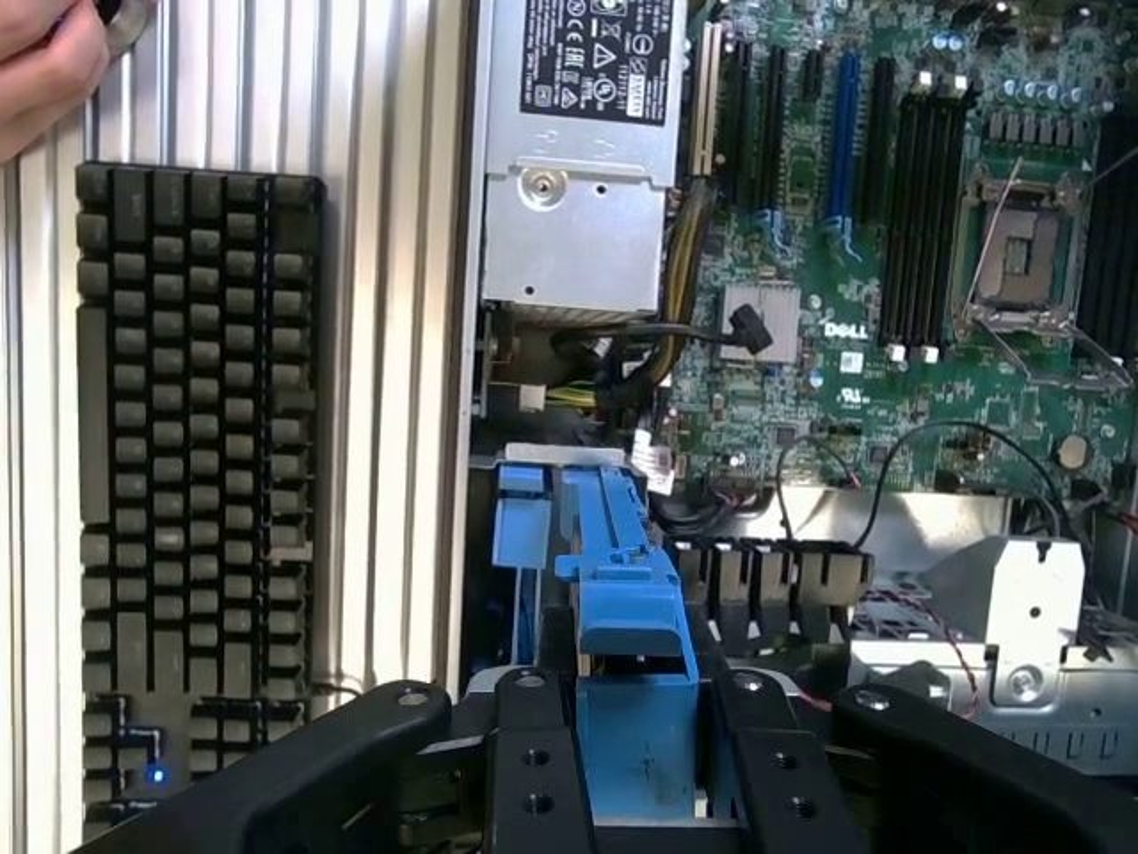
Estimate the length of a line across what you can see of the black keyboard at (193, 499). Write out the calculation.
True size ≈ 12.2 cm
Edges: (80, 499), (312, 499)
Size in the image = 312 - 80 = 232 px
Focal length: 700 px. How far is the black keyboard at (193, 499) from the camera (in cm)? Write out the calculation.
Depth = focal length × true size / size in the image = 700 × 12.2 / 232 = 36.8 cm
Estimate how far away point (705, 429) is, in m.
0.409
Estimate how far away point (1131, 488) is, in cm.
43.1
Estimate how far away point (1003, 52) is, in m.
0.401
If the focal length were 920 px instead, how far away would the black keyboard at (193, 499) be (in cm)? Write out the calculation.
Depth = focal length × true size / size in the image = 920 × 12.2 / 232 = 48.4 cm
